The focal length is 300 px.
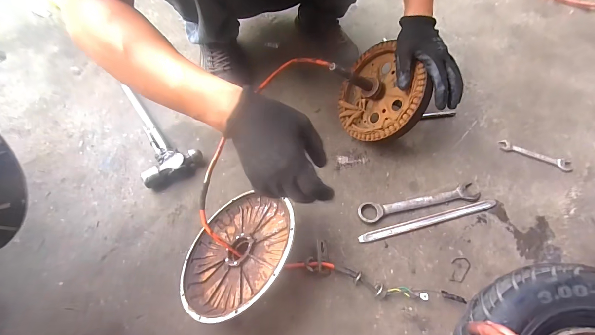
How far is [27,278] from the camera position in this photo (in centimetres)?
54.1

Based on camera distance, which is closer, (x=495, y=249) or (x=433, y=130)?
(x=495, y=249)

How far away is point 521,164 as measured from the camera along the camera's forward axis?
0.64 m

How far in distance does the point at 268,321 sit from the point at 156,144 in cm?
41.6

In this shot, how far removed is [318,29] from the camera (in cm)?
69.5

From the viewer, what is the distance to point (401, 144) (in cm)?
65.6

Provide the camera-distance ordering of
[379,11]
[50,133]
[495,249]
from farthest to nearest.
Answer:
[379,11] > [50,133] > [495,249]

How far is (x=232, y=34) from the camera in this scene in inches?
26.02

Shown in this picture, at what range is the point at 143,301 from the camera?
0.52 metres

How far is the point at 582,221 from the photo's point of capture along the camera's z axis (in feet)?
1.84

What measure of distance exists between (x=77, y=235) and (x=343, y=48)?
693 millimetres

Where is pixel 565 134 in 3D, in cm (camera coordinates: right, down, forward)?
(60.3, -7.5, 66.6)

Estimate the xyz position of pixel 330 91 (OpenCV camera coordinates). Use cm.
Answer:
(8.1, -18.5, 71.8)

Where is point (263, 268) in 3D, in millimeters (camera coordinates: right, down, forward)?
(-51, 148, 437)

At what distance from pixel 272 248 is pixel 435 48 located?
1.384 feet

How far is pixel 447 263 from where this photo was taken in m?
0.54

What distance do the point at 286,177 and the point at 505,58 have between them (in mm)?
771

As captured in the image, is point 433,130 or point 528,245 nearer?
point 528,245

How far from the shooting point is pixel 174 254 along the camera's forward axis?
1.808ft

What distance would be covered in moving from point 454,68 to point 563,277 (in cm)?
36.5

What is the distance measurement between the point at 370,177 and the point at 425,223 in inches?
5.40

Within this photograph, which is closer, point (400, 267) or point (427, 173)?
point (400, 267)

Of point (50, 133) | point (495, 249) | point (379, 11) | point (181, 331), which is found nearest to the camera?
point (181, 331)
